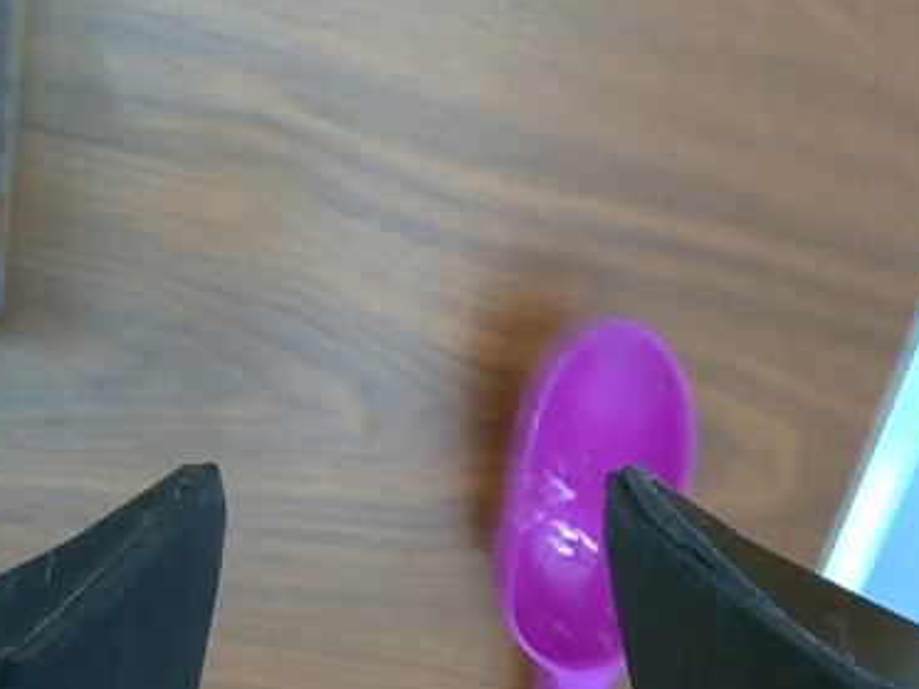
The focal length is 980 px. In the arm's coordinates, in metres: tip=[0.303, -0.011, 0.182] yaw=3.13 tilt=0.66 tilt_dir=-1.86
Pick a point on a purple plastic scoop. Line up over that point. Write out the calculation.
Purple plastic scoop: pixel (606, 406)
Where the gripper would land: (307, 295)
Error right in the picture ≈ 0.088 m
Error up in the picture ≈ -0.031 m
Picture right, in the arm's axes = (cos(yaw), sin(yaw)) = (cos(3.13), sin(3.13)) = (-1.000, 0.012)
Picture up, in the arm's axes = (-sin(yaw), cos(yaw)) = (-0.012, -1.000)
Move = error right · picture right + error up · picture up = 0.088 · (-1.000, 0.012) + (-0.031) · (-0.012, -1.000) = (-0.088, 0.032) m
New position = tip + move = (0.303, -0.011) + (-0.088, 0.032) = (0.215, 0.021) m
Length of the move = √((-0.088)² + 0.032²) = 0.094 m
Lined up before the move (within 0.02 m)? 0.094 ≥ 0.02, so no
